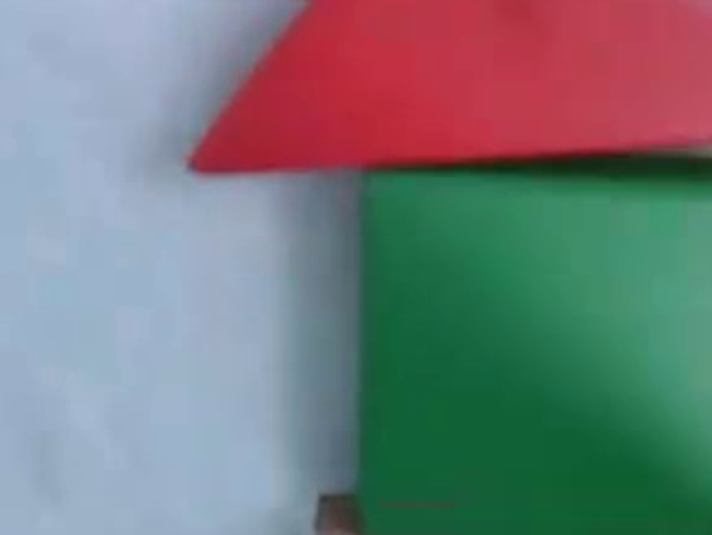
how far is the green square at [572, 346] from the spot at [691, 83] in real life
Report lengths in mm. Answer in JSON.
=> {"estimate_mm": 24}
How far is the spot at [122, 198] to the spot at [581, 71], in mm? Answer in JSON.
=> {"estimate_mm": 43}
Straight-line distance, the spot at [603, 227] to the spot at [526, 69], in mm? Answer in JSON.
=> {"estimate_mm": 15}
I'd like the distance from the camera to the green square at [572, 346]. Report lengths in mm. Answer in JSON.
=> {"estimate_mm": 99}
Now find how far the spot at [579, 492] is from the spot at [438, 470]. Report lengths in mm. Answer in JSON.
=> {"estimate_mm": 14}
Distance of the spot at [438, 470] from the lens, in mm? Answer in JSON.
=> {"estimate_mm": 105}
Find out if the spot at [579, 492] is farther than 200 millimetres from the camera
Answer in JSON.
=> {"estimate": false}
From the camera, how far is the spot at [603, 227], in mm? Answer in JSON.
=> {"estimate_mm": 94}
